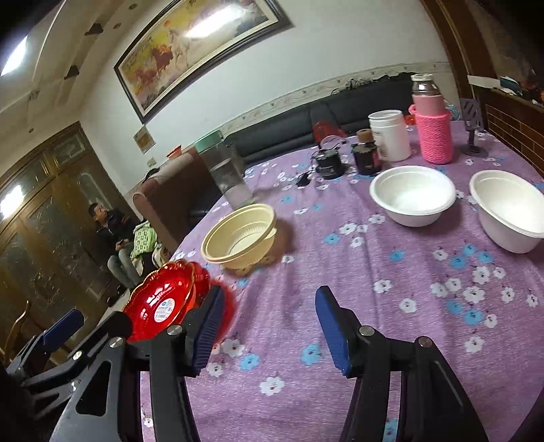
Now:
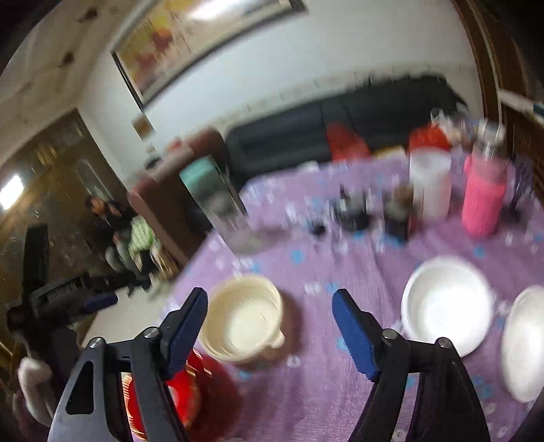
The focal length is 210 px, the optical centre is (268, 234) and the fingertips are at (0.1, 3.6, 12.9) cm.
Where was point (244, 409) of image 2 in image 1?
[242, 307]
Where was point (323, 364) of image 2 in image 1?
[315, 257]
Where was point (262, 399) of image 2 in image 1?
[260, 296]
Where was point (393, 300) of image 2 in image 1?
[367, 205]
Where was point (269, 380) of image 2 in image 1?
[266, 279]
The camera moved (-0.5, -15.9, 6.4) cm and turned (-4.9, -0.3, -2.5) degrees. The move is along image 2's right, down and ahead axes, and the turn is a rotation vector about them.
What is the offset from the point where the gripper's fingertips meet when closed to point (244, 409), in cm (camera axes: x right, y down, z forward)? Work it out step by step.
In image 1: (242, 307)
Lens distortion: too large to triangulate
Estimated depth ≈ 20.6 cm
Right of the camera ≈ -3.2 cm
Down from the camera ≈ 23.5 cm
Offset = (right, down, depth) - fingertips = (-3.2, 23.5, 20.6) - (0.1, 3.6, 12.9) = (-3.3, 19.9, 7.7) cm
Would closing now pinch that exact spot? no
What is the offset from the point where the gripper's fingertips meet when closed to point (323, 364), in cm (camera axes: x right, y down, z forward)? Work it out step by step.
In image 1: (315, 257)
Lens distortion: too large to triangulate
Estimated depth ≈ 22.4 cm
Right of the camera ≈ 7.0 cm
Down from the camera ≈ 16.7 cm
Offset = (right, down, depth) - fingertips = (7.0, 16.7, 22.4) - (0.1, 3.6, 12.9) = (6.9, 13.1, 9.5) cm
Would closing now pinch that exact spot? no
